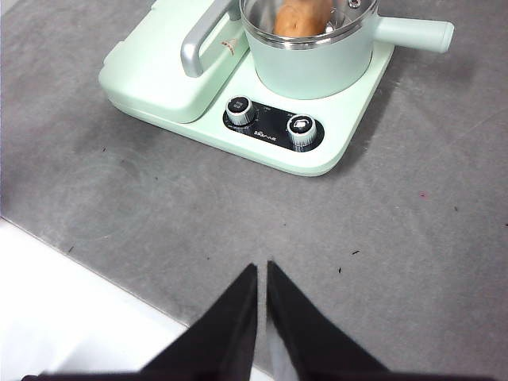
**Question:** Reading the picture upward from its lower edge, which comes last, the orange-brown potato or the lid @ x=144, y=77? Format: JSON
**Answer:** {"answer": "the orange-brown potato"}

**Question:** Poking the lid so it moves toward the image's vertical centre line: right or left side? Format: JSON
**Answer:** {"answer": "left"}

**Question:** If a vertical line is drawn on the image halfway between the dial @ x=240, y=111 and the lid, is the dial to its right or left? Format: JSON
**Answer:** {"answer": "right"}

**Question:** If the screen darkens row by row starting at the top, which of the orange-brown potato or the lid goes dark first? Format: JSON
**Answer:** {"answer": "the orange-brown potato"}

